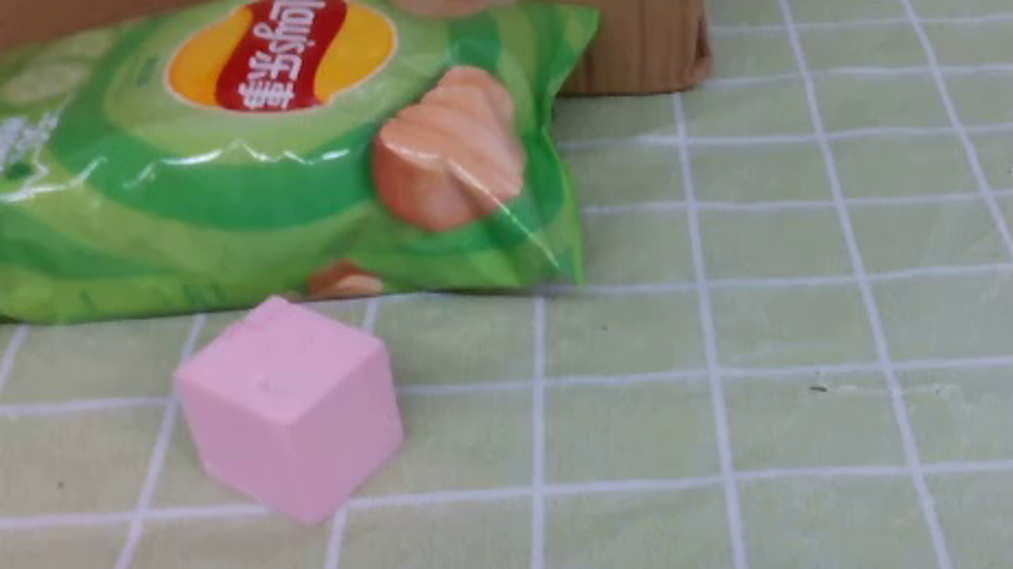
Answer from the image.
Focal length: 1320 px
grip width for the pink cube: 5.5 cm
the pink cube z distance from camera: 31.3 cm
